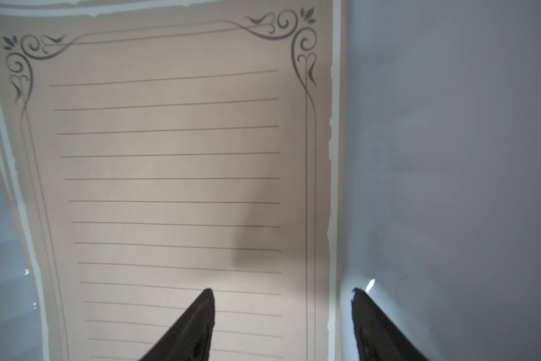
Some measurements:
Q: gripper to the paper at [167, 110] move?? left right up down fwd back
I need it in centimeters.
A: It's 6.1 centimetres to the left, 7.1 centimetres up and 4.6 centimetres forward.
